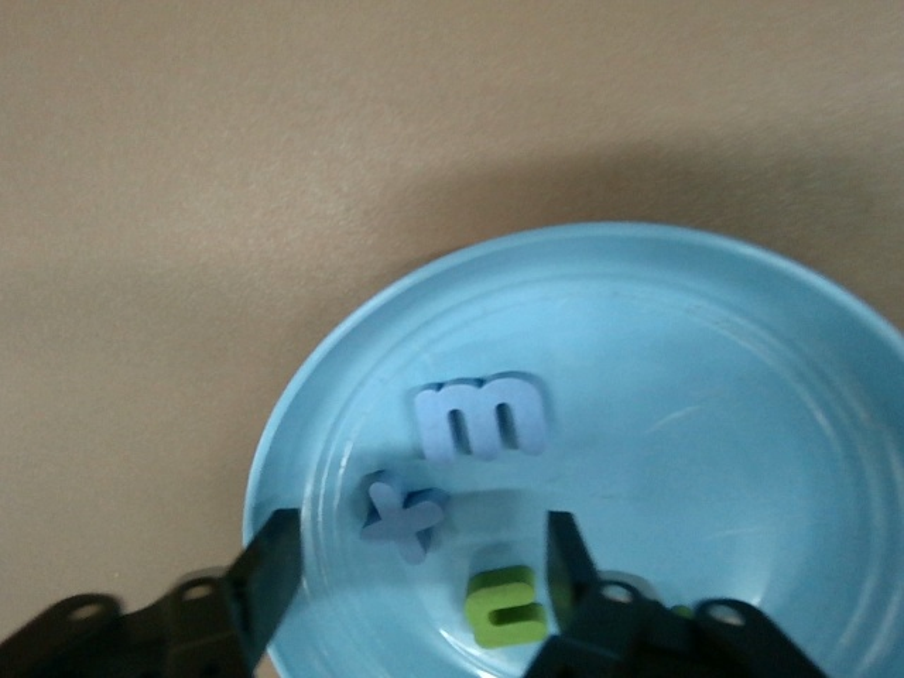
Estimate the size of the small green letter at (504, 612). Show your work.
True span ≈ 2.5 cm
Edges: (495, 570), (512, 646)
Span in the image = √((512 − 495)² + (646 − 570)²) = 78 px
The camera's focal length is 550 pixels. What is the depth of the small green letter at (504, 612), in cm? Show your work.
Depth = focal length × true span ÷ span in the image = 550 × 2.5 ÷ 78 = 17.6 cm
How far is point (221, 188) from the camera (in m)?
0.16
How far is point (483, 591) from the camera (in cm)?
17.1
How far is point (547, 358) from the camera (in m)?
0.16
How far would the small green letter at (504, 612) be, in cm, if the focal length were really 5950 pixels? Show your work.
Depth = focal length × true span ÷ span in the image = 5950 × 2.5 ÷ 78 = 190.7 cm
